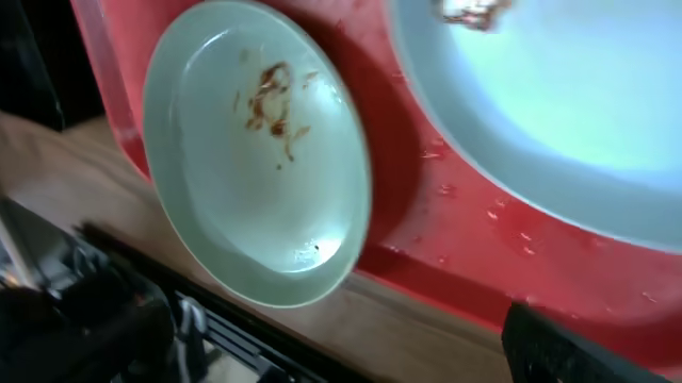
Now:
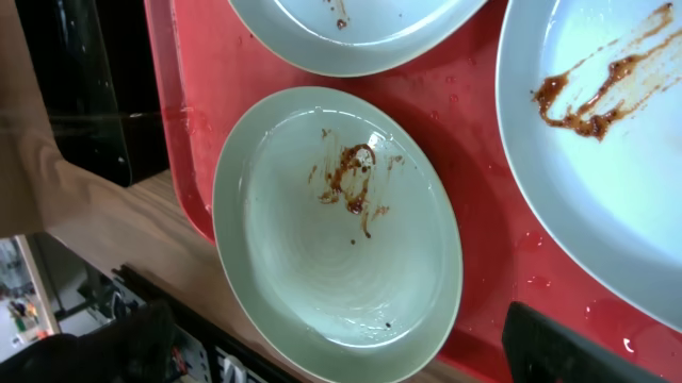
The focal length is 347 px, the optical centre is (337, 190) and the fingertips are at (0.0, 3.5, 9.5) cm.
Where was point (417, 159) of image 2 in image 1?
[328, 73]
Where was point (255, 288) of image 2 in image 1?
[196, 225]
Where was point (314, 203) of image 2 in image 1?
[241, 131]
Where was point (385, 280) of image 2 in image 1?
[311, 203]
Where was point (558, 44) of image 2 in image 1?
out of view
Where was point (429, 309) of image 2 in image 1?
[349, 227]
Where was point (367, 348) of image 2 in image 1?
[301, 272]
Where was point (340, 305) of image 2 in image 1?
[274, 233]
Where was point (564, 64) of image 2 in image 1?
out of view
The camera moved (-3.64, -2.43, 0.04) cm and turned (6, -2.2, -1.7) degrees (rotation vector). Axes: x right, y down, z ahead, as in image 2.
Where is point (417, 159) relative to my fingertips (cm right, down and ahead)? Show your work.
In image 1: (328, 73)
Lens distortion: small
Without the rotation = (328, 73) rotated by (-6, 2.2, 1.7) degrees = (344, 112)
Parallax in x = 344 − 417 = -73 px
Pixels from centre = 344 − 337 = 7 px
Depth = (focal length × move right − pixels from centre × move ahead) / parallax = (347 × (-3.64) − 7 × 0.04) / (-73) = (-1263.08 − 0.28) / (-73) = -1263.36 / (-73) = 17.3 cm
Right of the camera = (x − centre x) × depth / focal length = (417 − 337) × 17.3 / 347 = 4.0 cm
Down from the camera = (y − centre y) × depth / focal length = (159 − 190) × 17.3 / 347 = -1.5 cm
From the fingertips = (right, down, depth) − fingertips = (4.0, -1.5, 17.3) − (0.0, 3.5, 9.5) = (4.0, -5.0, 7.8) cm
Between the fingers? no
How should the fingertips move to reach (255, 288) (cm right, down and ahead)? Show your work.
In image 1: (196, 225)
Lens distortion: small
Without the rotation = (196, 225) rotated by (-6, 2.2, 1.7) degrees = (208, 257)
Parallax in x = 208 − 255 = -47 px
Pixels from centre = 208 − 337 = -129 px
Depth = (focal length × move right − pixels from centre × move ahead) / parallax = (347 × (-3.64) − (-129) × 0.04) / (-47) = (-1263.08 − (-5.16)) / (-47) = -1257.92 / (-47) = 26.8 cm
Right of the camera = (x − centre x) × depth / focal length = (255 − 337) × 26.8 / 347 = -6.3 cm
Down from the camera = (y − centre y) × depth / focal length = (288 − 190) × 26.8 / 347 = 7.6 cm
From the fingertips = (right, down, depth) − fingertips = (-6.3, 7.6, 26.8) − (0.0, 3.5, 9.5) = (-6.3, 4.1, 17.3) cm
Between the fingers? no
